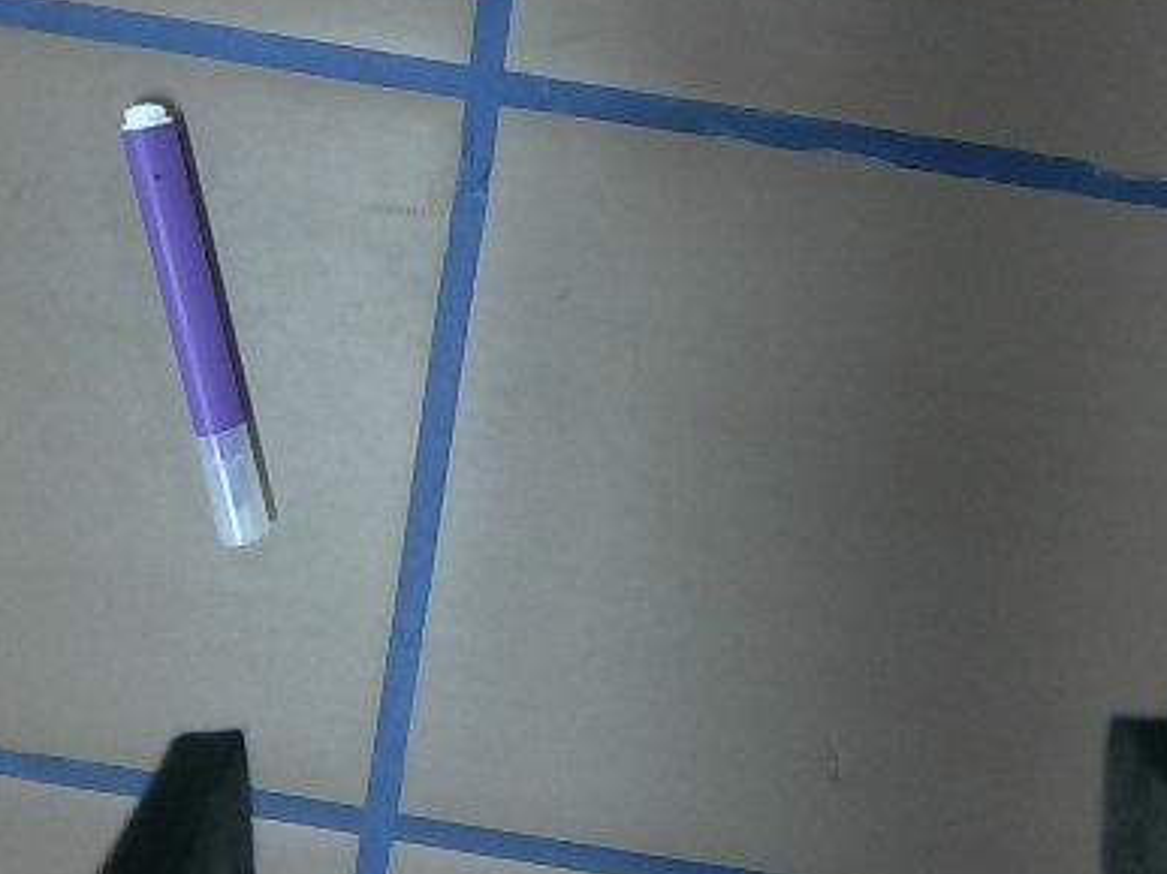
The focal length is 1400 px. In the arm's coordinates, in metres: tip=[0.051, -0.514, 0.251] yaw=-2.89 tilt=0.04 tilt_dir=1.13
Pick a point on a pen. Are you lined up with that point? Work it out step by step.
Pen: pixel (152, 140)
Going straight down, the gripper lands at: (632, 317)
Gap right in the image: about -0.136 m
Gap up in the image: about 0.058 m
Image right, in the arm's axes = (cos(yaw), sin(yaw)) = (cos(-2.89), sin(-2.89)) = (-0.969, -0.249)
Image up, in the arm's axes = (-sin(yaw), cos(yaw)) = (0.249, -0.969)
Move = gap right * image right + gap up * image up = -0.136 * (-0.969, -0.249) + 0.058 * (0.249, -0.969) = (0.146, -0.022) m
Goal = tip + move = (0.051, -0.514) + (0.146, -0.022) = (0.197, -0.536) m
Distance to move = sqrt(0.146^2 + (-0.022)^2) = 0.148 m
Lined up (within 0.02 m)? 0.148 >= 0.02, so no
